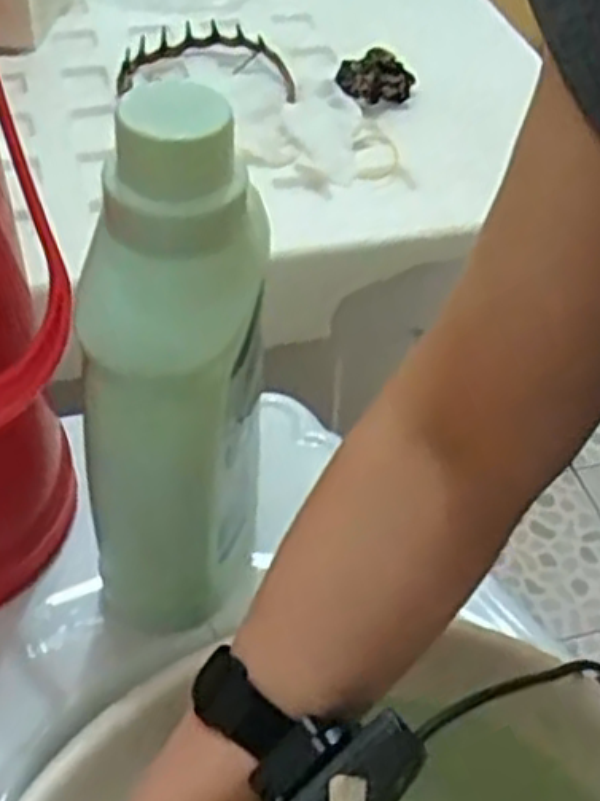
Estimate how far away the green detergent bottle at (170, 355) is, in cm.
46.4
